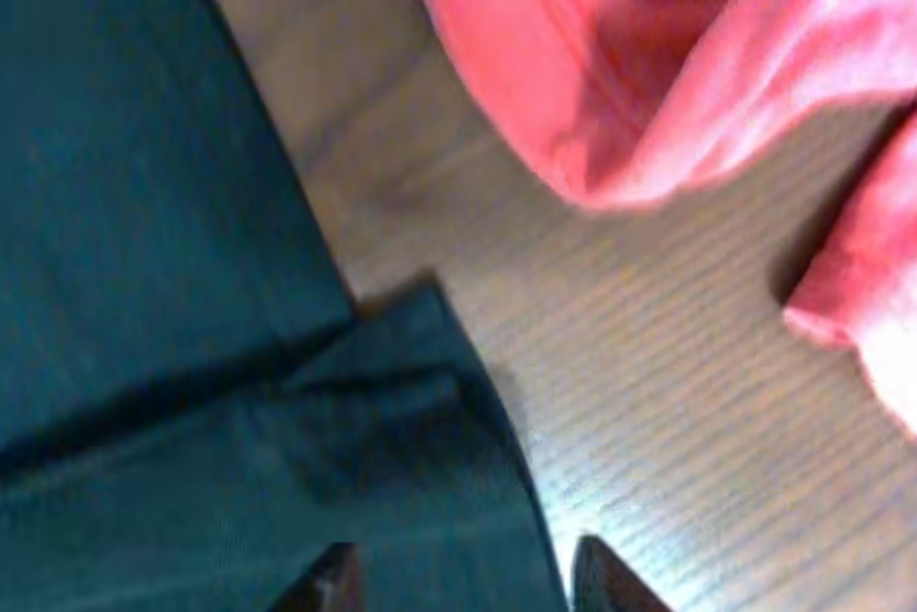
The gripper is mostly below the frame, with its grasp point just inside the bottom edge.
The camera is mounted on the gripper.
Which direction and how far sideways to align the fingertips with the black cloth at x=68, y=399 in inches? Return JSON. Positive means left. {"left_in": 3.8}
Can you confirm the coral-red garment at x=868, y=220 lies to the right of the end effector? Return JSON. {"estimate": true}
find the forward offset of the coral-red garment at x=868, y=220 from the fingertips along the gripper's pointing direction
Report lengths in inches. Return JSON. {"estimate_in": 3.3}
